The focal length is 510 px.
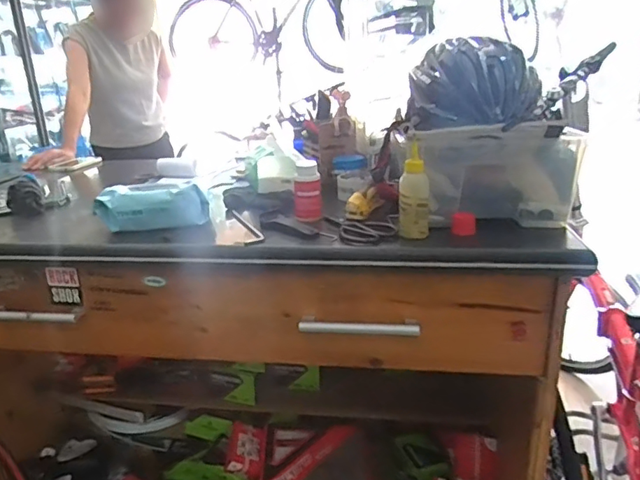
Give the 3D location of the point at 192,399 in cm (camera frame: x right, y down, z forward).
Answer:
(-31.3, 39.3, 123.8)

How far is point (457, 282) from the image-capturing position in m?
0.77

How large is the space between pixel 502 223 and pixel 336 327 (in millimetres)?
322

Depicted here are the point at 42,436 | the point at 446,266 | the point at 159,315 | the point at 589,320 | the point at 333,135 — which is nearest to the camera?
the point at 446,266

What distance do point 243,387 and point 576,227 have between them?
111.8 centimetres

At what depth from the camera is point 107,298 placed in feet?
2.85

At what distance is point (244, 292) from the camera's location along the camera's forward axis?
81.7cm

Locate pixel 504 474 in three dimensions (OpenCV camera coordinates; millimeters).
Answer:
(385, 491, 1094)

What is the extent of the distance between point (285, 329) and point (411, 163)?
0.33m

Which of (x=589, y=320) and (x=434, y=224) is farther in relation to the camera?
(x=589, y=320)

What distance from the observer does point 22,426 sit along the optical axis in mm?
1188

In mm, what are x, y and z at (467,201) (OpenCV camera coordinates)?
(243, -63, 861)

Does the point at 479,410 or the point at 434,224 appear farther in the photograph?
the point at 479,410

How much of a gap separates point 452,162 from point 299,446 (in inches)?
30.90

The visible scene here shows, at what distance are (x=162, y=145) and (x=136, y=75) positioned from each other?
0.29 m

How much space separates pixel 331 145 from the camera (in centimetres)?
110.7

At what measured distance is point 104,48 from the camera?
6.160 feet

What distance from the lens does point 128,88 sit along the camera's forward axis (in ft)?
6.49

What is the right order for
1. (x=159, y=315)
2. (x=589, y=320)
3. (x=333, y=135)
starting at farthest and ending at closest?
(x=589, y=320)
(x=333, y=135)
(x=159, y=315)

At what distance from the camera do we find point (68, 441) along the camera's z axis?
1266mm

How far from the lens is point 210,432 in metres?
1.30

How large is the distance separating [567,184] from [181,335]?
66.6 centimetres
